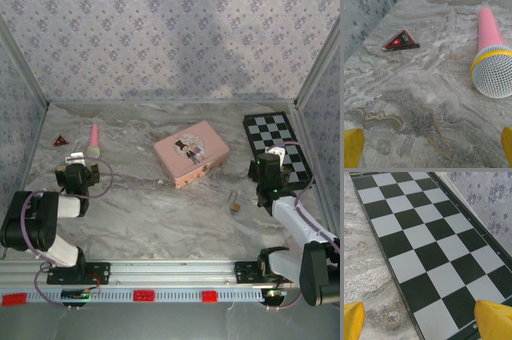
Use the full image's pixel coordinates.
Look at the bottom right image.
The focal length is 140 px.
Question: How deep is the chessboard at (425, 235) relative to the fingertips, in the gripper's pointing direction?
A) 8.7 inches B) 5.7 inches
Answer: B)

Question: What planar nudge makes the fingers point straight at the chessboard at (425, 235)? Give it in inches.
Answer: right 0.4 inches / up 0.3 inches

